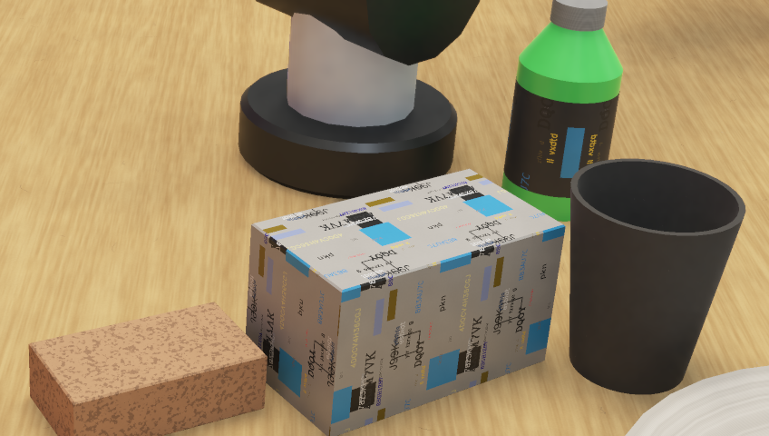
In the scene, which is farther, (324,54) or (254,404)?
(324,54)

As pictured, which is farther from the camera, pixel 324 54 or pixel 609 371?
pixel 324 54

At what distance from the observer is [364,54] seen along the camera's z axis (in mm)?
843

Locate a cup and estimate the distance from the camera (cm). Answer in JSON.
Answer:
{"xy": [643, 271], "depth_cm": 66.1}

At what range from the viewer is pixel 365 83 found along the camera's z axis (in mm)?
851

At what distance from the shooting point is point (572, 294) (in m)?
0.70

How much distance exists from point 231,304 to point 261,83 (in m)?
0.21

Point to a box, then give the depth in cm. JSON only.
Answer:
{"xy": [148, 375], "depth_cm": 62.8}

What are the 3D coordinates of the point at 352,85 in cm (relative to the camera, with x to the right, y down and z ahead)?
(-1.8, -7.5, 85.2)

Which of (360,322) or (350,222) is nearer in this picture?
(360,322)

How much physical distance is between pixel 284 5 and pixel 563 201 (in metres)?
0.19

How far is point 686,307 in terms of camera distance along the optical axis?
2.213 feet

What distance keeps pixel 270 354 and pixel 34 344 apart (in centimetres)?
10.3

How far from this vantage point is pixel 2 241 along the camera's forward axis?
77.9cm

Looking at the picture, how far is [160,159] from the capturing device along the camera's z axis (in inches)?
34.79

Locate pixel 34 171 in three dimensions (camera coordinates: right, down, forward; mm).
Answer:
(-199, -27, 855)

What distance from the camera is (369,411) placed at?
2.148 feet

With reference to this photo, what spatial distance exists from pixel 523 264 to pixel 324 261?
0.10 m

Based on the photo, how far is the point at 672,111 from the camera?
1.02m
